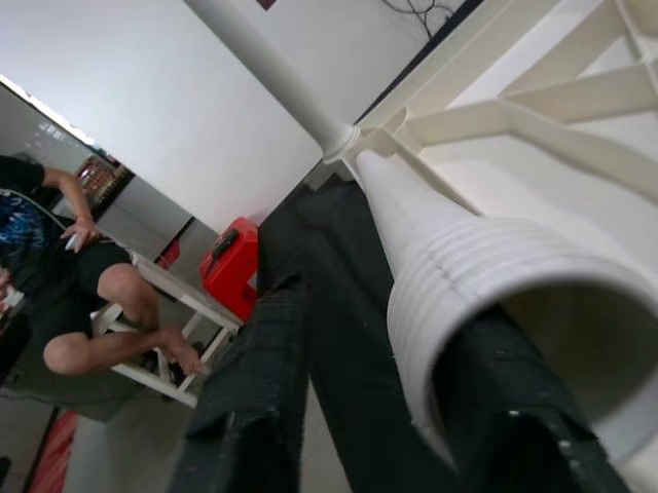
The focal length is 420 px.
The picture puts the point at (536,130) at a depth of 27 centimeters.
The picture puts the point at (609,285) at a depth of 6 centimeters.
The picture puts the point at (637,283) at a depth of 6 centimeters.
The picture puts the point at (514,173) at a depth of 26 centimeters.
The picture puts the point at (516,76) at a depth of 34 centimeters.
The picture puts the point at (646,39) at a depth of 26 centimeters.
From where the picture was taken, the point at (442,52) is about 40 centimeters away.
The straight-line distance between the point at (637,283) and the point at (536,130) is 23 centimeters.
